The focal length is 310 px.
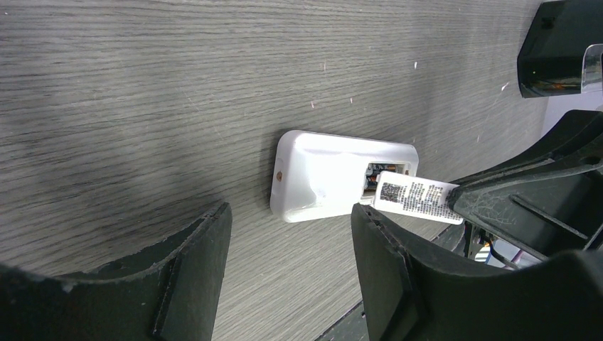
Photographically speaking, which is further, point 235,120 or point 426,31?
point 426,31

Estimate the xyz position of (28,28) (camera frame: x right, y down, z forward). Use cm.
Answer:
(-8.2, -4.3, 9.2)

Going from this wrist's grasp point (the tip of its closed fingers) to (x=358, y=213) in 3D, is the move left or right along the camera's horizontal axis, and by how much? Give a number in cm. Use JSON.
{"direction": "right", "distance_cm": 2.8}

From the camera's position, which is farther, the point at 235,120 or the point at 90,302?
the point at 235,120

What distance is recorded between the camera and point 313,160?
0.160 meters

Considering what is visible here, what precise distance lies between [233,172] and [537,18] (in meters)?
0.486

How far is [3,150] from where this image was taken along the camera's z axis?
9.4 cm

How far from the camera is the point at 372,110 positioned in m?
0.215

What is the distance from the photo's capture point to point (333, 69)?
0.594 feet

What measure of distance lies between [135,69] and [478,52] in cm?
33.1

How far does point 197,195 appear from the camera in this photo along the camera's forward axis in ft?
0.461

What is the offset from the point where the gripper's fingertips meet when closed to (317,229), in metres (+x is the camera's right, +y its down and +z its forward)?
(0.014, 0.020, 0.054)

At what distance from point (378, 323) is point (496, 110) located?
1.284ft

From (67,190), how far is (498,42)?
1.383 feet

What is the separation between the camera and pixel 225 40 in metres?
0.133

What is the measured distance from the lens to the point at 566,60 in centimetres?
37.9

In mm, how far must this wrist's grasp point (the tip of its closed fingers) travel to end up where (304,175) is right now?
20

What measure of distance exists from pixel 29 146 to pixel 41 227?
1.11 inches

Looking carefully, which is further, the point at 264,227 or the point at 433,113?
the point at 433,113

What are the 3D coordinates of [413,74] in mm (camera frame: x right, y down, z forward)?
(88, -77, 241)

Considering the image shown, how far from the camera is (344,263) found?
9.21 inches

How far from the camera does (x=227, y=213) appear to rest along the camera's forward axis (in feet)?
0.451

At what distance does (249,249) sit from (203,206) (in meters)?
0.040

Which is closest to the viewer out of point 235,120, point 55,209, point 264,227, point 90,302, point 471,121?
point 90,302

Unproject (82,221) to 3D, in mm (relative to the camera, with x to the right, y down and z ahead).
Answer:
(-81, 18, 112)

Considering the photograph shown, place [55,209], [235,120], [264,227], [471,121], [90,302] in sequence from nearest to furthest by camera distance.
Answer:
[90,302]
[55,209]
[235,120]
[264,227]
[471,121]

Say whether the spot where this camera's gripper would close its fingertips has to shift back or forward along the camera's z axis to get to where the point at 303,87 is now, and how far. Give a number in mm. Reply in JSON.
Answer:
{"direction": "forward", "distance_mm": 20}
